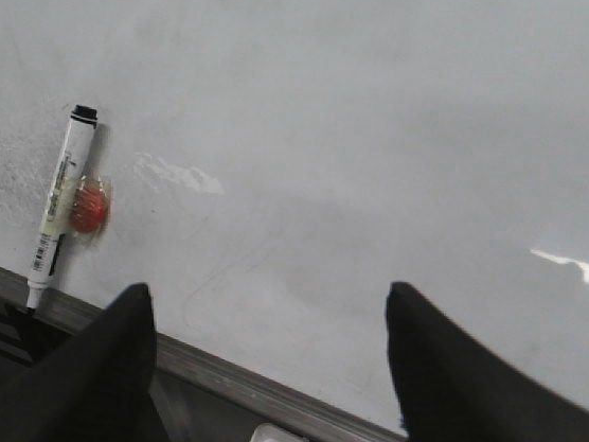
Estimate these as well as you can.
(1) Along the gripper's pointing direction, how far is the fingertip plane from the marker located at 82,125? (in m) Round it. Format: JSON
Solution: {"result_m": 0.22}
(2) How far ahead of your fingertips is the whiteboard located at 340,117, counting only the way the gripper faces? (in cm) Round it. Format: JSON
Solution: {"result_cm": 17}
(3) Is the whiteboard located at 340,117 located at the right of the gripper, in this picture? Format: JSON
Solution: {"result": true}
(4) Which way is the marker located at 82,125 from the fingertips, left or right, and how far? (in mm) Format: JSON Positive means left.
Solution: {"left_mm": 116}
